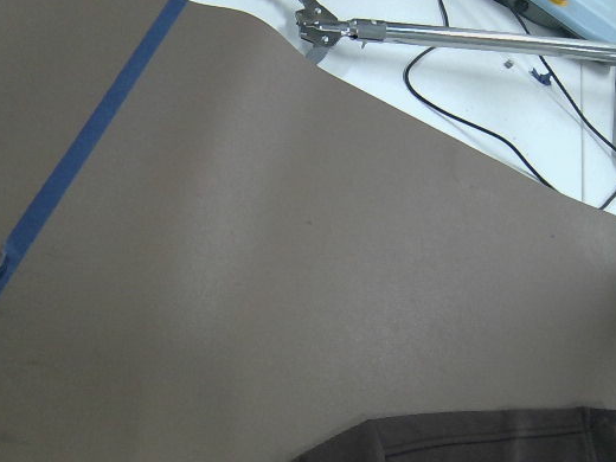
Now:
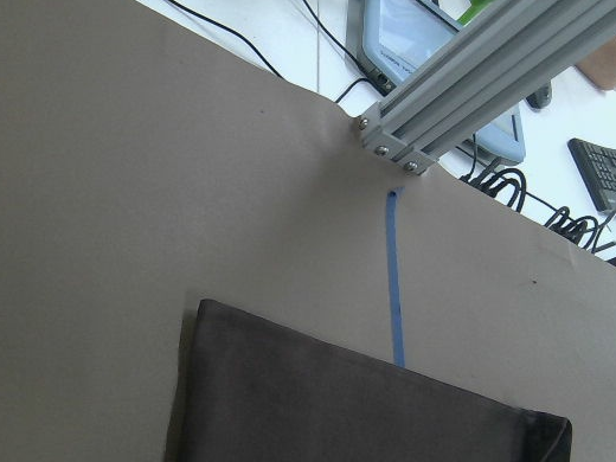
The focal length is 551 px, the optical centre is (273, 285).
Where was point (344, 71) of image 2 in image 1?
[611, 170]
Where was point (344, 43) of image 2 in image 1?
[611, 139]
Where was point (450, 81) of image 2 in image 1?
out of view
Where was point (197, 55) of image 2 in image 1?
[485, 178]
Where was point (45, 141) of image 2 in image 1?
[347, 276]
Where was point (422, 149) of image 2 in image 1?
out of view
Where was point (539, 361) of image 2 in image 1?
out of view
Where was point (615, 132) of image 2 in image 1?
out of view
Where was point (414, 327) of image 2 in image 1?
out of view
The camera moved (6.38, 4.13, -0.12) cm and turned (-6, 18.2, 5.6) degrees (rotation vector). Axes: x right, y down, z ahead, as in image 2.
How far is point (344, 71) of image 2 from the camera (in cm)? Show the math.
Match in image 1: (611, 170)
Lens distortion: small
With the camera's turn undone = (611, 170) rotated by (6, -18.2, -5.6) degrees = (396, 105)
Disparity in x = 396 - 344 = 52 px
Pixels from centre = 396 - 273 = 123 px
Depth = (focal length * move right - pixels from centre * move ahead) / disparity = (551 * 6.38 - 123 * (-0.12)) / 52 = (3515.38 - (-14.76)) / 52 = 3530.14 / 52 = 67.9 cm
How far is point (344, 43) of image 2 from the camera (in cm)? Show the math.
Match in image 1: (611, 139)
Lens distortion: small
With the camera's turn undone = (611, 139) rotated by (6, -18.2, -5.6) degrees = (394, 76)
Disparity in x = 394 - 344 = 50 px
Pixels from centre = 394 - 273 = 121 px
Depth = (focal length * move right - pixels from centre * move ahead) / disparity = (551 * 6.38 - 121 * (-0.12)) / 50 = (3515.38 - (-14.52)) / 50 = 3529.9 / 50 = 70.6 cm
